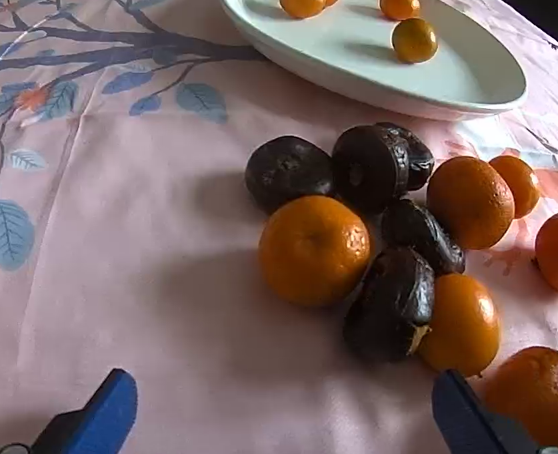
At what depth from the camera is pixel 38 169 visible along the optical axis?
0.591 ft

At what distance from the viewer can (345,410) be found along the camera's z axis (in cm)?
13.2

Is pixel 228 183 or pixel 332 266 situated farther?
pixel 228 183

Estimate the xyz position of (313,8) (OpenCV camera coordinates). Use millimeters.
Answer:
(27, -179, 300)

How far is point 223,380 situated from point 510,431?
0.094 m

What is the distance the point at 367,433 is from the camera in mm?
127

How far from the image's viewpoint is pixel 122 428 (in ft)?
0.308

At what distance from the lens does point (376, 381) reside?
141 mm

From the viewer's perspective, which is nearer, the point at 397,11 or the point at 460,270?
the point at 460,270

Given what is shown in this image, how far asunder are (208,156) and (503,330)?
0.540ft

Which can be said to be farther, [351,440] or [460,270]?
[460,270]

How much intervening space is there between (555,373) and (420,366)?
0.178 feet

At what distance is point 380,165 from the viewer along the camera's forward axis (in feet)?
0.573

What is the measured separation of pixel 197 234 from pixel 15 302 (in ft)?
0.271

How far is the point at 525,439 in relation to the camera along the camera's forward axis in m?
0.069

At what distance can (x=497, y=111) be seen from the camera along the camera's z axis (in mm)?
226

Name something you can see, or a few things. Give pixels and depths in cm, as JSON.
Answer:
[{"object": "orange", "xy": [537, 395], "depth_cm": 11.4}]

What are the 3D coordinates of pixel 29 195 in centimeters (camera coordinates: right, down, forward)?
(-11.9, -1.7, 16.9)
